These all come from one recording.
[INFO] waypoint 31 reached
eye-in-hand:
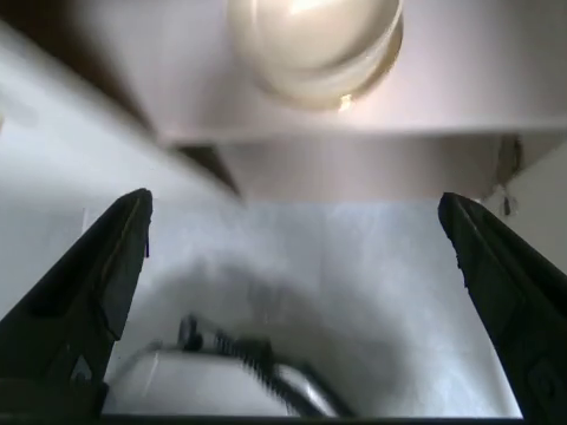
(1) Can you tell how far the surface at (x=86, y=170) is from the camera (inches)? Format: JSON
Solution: {"answer_in": 17.1}
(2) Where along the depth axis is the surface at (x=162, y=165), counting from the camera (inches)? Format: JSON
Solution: {"answer_in": 16.7}
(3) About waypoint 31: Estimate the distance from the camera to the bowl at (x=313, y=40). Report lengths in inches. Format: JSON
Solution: {"answer_in": 12.9}
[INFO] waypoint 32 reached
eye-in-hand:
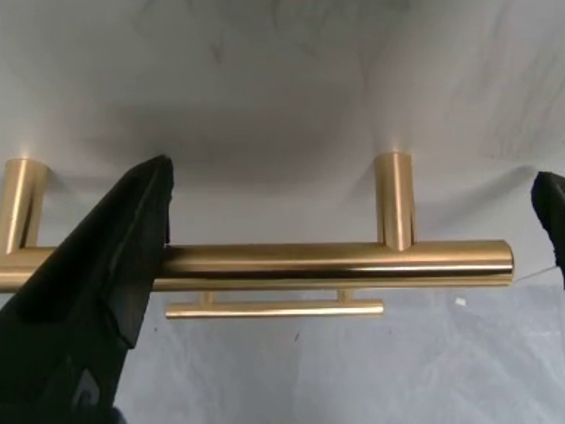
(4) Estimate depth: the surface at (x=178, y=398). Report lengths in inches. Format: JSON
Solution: {"answer_in": 19.6}
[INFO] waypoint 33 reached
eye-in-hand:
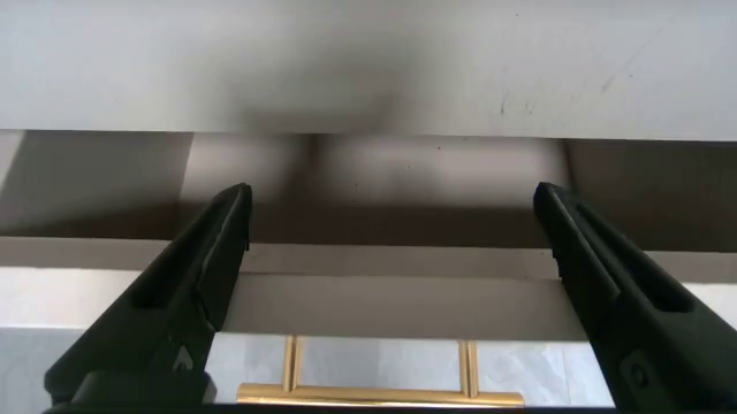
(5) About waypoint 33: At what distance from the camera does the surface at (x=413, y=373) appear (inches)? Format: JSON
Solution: {"answer_in": 22.7}
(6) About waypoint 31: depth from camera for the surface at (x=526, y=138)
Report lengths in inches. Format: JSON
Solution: {"answer_in": 17.8}
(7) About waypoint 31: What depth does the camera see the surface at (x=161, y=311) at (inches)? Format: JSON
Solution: {"answer_in": 31.7}
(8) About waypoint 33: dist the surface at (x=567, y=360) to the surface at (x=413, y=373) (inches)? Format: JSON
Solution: {"answer_in": 9.1}
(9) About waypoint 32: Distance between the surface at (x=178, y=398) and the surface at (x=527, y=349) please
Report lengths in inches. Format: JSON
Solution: {"answer_in": 14.3}
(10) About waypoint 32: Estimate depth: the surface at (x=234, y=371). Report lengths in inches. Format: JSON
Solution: {"answer_in": 19.8}
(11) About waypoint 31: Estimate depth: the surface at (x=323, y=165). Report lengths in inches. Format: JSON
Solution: {"answer_in": 25.7}
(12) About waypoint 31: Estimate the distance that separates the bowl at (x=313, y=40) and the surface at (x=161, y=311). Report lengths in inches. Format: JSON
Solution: {"answer_in": 25.9}
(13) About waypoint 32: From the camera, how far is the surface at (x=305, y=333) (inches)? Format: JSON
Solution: {"answer_in": 19.9}
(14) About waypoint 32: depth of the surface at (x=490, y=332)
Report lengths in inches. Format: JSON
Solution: {"answer_in": 19.5}
